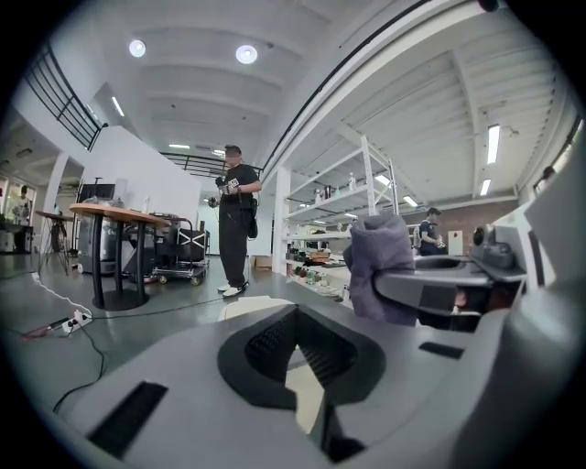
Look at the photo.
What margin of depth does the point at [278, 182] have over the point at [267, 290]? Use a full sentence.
Behind the point at [267, 290], at a greater camera distance, sits the point at [278, 182], by 1.27 metres.
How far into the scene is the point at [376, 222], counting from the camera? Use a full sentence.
The scene depth at the point at [376, 222] is 0.12 metres.
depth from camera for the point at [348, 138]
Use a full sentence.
Looking through the camera, the point at [348, 138] is about 1.94 metres away.
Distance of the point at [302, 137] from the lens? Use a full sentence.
The estimated depth of the point at [302, 137] from the camera is 2.06 metres.
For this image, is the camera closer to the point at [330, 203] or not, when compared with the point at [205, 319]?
No
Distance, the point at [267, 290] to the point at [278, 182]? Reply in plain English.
Straight-line distance, the point at [267, 290] to the point at [278, 182]: 2.27 metres.
